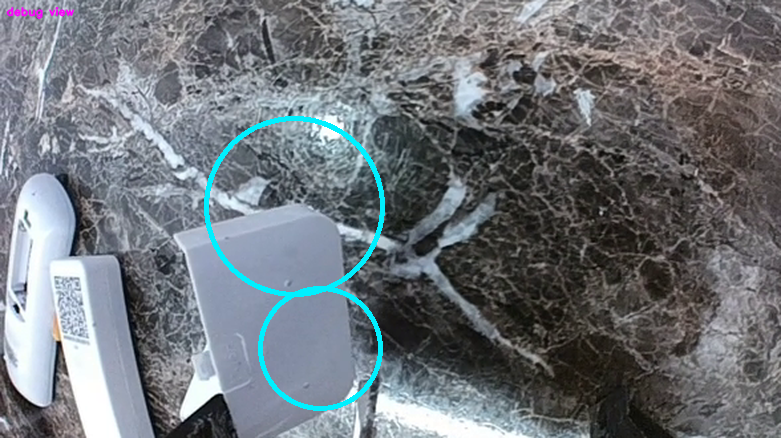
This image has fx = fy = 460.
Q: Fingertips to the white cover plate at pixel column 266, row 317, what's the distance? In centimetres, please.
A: The gap is 4cm.
